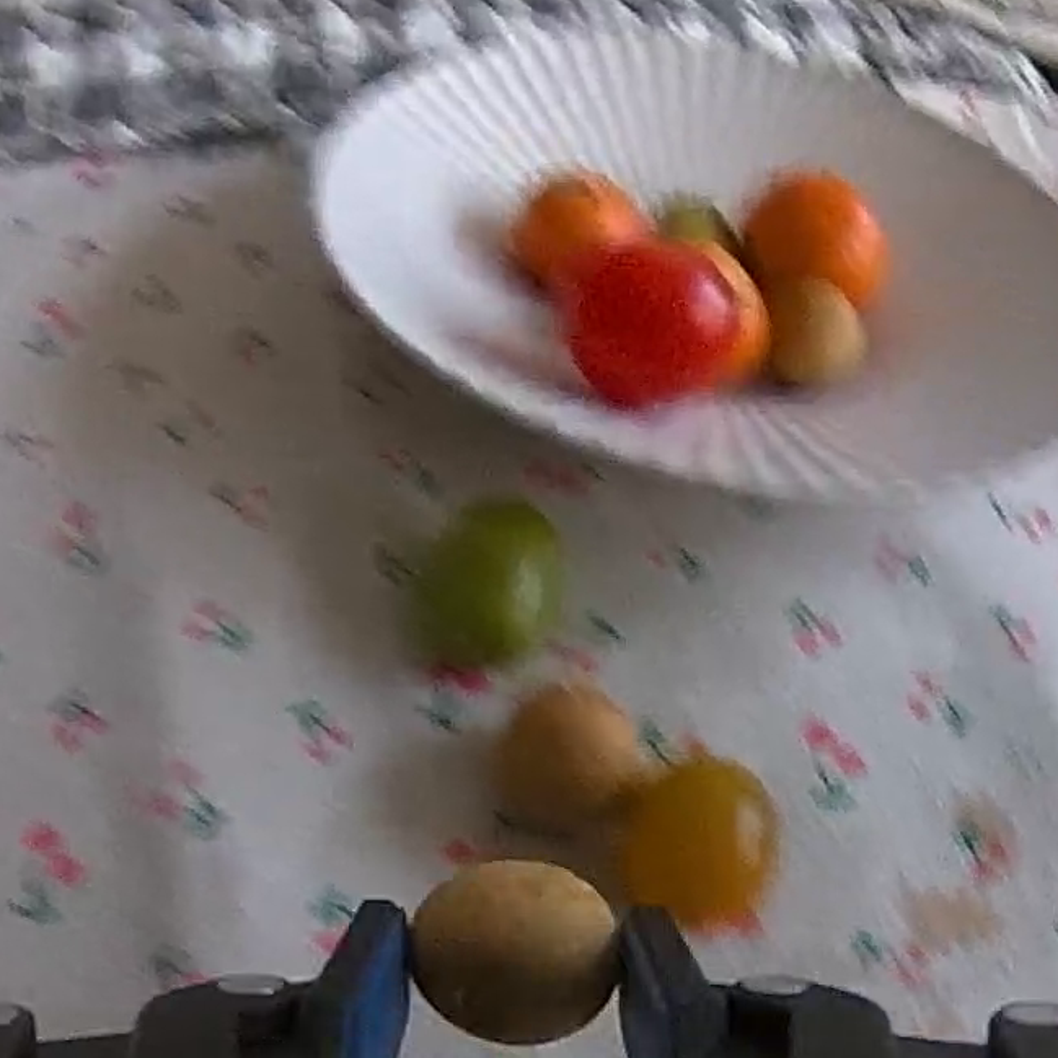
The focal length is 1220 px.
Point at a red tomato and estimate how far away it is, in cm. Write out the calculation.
Position in the image: (654, 318)
Endpoints: (569, 345), (734, 298)
Span in the image = sqrt((734 - 569)^2 + (345 - 298)^2) = 172 px
Physical span: about 3.7 cm
Distance from the camera = focal length * physical span / span in the image = 1220 * 3.7 / 172 = 26.2 cm
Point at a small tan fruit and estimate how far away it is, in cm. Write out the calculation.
Position in the image: (517, 959)
Endpoints: (514, 861), (514, 1044)
Span in the image = 1044 - 861 = 183 px
Physical span: about 2.2 cm
Distance from the camera = focal length * physical span / span in the image = 1220 * 2.2 / 183 = 14.7 cm
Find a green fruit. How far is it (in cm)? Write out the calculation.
Position in the image: (491, 590)
Endpoints: (484, 502), (494, 663)
Span in the image = sqrt((494 - 484)^2 + (663 - 502)^2) = 161 px
Physical span: about 3.3 cm
Distance from the camera = focal length * physical span / span in the image = 1220 * 3.3 / 161 = 25.0 cm
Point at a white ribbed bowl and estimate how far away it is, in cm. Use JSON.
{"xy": [998, 326], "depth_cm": 30.0}
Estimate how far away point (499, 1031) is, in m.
0.138
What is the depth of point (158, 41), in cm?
34.5
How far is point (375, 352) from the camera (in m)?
0.301
